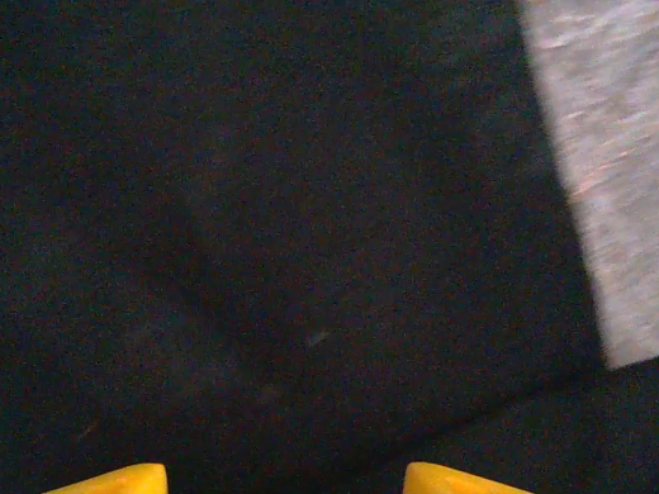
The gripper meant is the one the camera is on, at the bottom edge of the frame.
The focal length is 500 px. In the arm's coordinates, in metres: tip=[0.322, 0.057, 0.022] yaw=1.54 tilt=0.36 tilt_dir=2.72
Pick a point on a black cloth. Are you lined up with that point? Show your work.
Black cloth: pixel (247, 246)
Where the gripper would land: (280, 464)
Error right in the image ~ -0.007 m
Error up in the image ~ 0.045 m
Image right, in the arm's axes = (cos(yaw), sin(yaw)) = (cos(1.54), sin(1.54)) = (0.031, 1.000)
Image up, in the arm's axes = (-sin(yaw), cos(yaw)) = (-1.000, 0.031)
Move = error right * image right + error up * image up = -0.007 * (0.031, 1.000) + 0.045 * (-1.000, 0.031) = (-0.045, -0.006) m
Goal = tip + move = (0.322, 0.057) + (-0.045, -0.006) = (0.277, 0.051) m
Distance to move = sqrt((-0.045)**2 + (-0.006)**2) = 0.045 m
Lined up (within 0.02 m)? 0.045 >= 0.02, so no
